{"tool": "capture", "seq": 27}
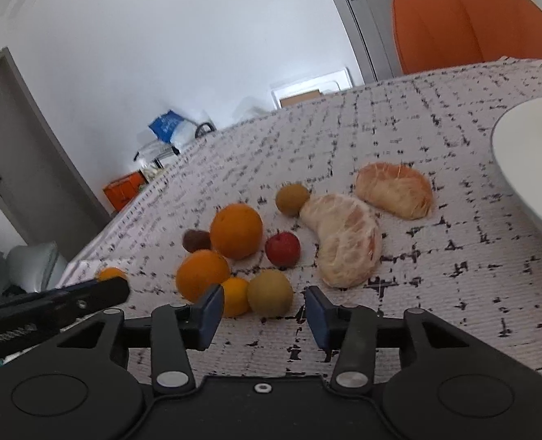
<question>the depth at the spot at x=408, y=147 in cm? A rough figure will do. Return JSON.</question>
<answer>{"answer_cm": 25}</answer>
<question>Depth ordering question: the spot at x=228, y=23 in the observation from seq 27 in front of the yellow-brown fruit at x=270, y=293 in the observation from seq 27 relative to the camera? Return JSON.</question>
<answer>{"answer": false}</answer>
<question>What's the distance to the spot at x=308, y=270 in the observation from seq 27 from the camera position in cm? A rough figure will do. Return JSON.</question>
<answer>{"answer_cm": 19}</answer>
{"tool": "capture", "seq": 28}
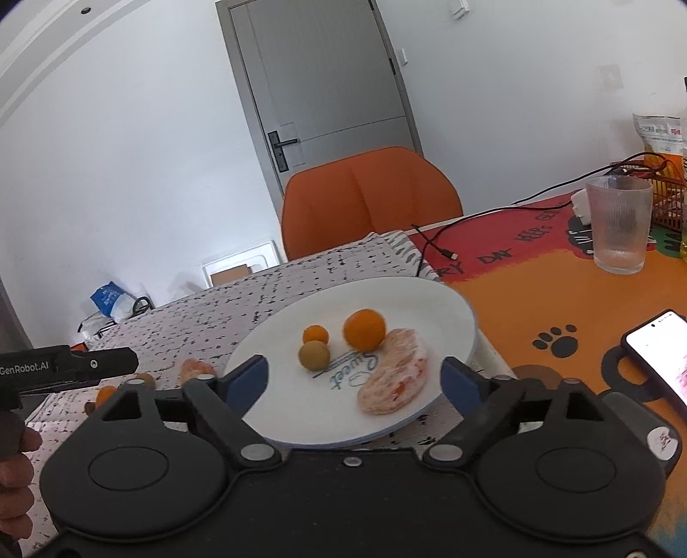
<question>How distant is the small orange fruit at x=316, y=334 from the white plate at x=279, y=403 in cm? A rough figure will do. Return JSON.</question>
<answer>{"answer_cm": 8}</answer>
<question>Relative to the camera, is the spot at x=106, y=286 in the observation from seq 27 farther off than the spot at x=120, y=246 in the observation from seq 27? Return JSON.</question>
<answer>{"answer": false}</answer>
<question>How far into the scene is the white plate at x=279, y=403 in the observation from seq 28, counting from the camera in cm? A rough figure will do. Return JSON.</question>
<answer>{"answer_cm": 24}</answer>
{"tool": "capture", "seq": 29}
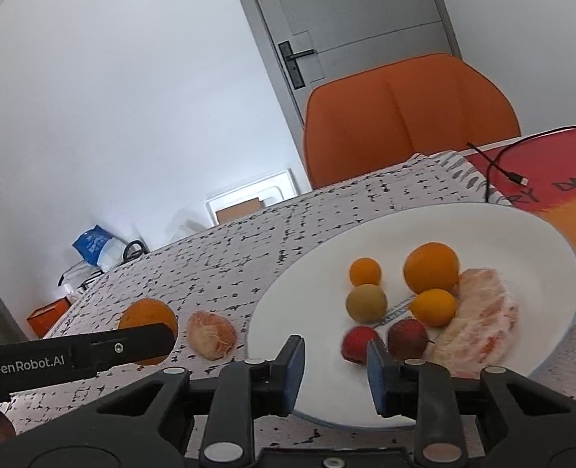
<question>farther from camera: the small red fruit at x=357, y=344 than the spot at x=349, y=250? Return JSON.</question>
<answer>{"answer": false}</answer>
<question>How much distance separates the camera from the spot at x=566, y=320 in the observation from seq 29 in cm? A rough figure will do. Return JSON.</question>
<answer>{"answer_cm": 13}</answer>
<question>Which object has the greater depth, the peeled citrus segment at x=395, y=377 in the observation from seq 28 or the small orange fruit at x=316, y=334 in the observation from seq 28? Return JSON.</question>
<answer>{"answer": "small orange fruit"}</answer>
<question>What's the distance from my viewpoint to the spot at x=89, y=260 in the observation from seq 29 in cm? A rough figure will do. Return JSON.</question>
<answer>{"answer_cm": 185}</answer>
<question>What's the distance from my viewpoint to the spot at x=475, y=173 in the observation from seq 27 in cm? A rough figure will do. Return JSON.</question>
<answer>{"answer_cm": 19}</answer>
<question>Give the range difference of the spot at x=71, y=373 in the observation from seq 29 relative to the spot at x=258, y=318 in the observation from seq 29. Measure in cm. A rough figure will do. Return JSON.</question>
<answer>{"answer_cm": -11}</answer>
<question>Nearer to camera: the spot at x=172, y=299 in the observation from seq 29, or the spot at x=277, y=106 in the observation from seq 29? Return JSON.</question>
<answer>{"answer": "spot at x=172, y=299 in the observation from seq 29"}</answer>
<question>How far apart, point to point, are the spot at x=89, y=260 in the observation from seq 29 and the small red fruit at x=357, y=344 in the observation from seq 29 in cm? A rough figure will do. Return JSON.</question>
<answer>{"answer_cm": 200}</answer>
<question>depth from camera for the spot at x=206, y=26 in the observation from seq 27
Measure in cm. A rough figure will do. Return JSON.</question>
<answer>{"answer_cm": 150}</answer>
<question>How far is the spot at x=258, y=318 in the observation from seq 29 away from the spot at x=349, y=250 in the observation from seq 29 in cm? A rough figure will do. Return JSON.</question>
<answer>{"answer_cm": 10}</answer>
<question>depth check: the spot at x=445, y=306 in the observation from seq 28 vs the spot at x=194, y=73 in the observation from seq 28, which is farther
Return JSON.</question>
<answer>{"answer": "spot at x=194, y=73 in the observation from seq 28"}</answer>
